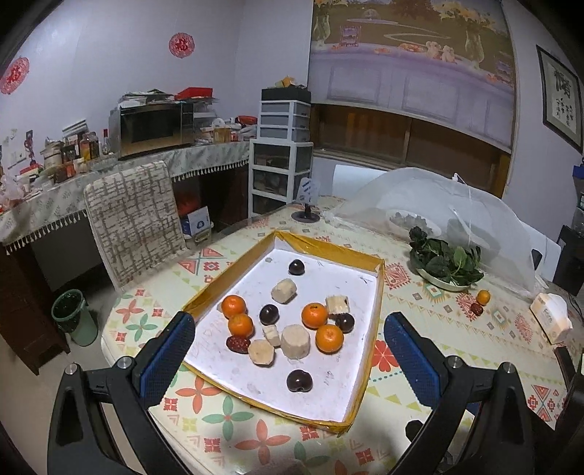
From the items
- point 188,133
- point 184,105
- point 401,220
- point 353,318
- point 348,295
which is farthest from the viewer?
point 188,133

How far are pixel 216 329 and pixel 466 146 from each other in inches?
67.72

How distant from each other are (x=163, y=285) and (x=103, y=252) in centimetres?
56.6

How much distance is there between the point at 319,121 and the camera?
1610mm

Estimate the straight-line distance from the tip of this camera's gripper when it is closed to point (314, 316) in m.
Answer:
0.17

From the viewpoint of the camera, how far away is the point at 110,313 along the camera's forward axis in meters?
0.27

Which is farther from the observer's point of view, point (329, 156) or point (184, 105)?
point (329, 156)

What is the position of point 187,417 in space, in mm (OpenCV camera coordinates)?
(-110, 180, 169)

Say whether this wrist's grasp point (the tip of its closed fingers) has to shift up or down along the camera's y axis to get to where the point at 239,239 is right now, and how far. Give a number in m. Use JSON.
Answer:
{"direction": "up", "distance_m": 0.055}

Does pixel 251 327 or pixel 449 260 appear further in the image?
pixel 449 260

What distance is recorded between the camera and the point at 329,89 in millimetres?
1324

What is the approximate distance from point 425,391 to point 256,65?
2.24 m

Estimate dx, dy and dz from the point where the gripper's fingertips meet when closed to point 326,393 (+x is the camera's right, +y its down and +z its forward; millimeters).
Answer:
(41, 129, 82)

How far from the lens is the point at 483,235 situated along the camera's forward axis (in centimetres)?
49.8

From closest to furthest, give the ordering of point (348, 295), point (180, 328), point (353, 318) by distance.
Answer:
1. point (180, 328)
2. point (353, 318)
3. point (348, 295)

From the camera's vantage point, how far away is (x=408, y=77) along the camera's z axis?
99.7 cm

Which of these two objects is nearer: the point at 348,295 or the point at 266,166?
the point at 348,295

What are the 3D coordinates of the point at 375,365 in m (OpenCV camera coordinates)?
(0.111, 0.153, 0.248)

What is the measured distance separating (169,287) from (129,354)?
14.8 cm

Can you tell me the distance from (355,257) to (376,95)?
136.9cm

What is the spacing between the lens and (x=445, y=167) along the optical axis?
1.22 m

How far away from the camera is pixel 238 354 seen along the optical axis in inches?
9.89

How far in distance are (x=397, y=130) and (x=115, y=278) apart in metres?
1.87

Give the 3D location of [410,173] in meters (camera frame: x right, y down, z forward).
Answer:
(0.355, -0.222, 0.571)

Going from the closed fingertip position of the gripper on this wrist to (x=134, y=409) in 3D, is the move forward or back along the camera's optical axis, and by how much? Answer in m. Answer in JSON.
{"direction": "back", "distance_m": 0.090}

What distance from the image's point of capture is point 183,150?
3.689 feet

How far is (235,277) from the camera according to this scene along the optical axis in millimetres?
362
